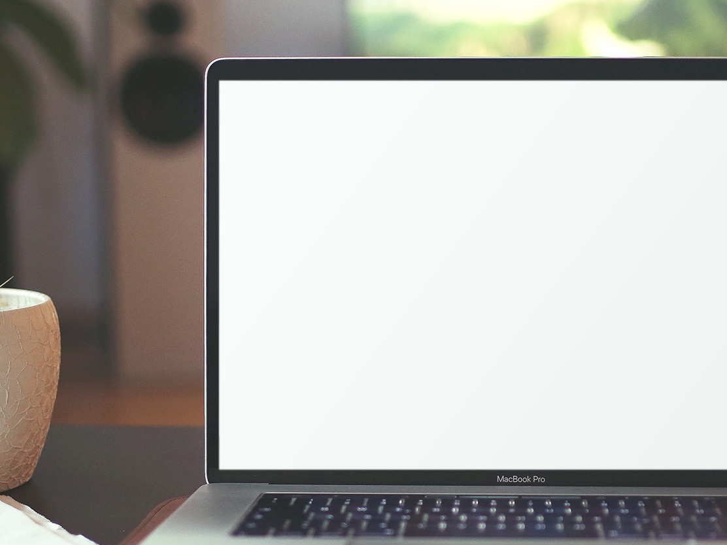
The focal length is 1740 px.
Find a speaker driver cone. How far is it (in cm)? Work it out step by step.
Location: (163, 98)
Edges: (154, 53), (172, 144)
Size in pixels = sqrt((172 - 154)**2 + (144 - 53)**2) = 93 px
Physical size ~ 18.5 cm
Depth = focal length * physical size / size in pixels = 1740 * 18.5 / 93 = 346.1 cm
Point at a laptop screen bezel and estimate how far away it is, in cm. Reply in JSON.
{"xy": [518, 73], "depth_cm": 93.6}
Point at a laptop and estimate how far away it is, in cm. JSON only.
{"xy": [525, 345], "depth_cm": 93.4}
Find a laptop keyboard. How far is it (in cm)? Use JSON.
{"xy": [525, 516], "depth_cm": 86.8}
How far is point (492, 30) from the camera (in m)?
3.654
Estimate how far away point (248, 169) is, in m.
0.936
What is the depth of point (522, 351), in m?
0.934
